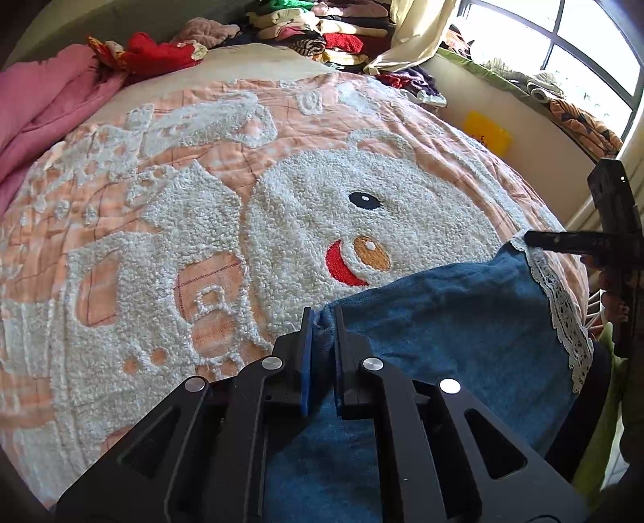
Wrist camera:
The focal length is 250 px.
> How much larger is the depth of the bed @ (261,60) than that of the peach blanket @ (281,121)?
36.6 centimeters.
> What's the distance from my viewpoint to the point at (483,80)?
101.2 centimeters.
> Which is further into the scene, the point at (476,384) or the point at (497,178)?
The point at (497,178).
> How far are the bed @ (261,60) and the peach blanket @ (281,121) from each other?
65.6 centimeters.
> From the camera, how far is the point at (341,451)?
8.6 centimeters.
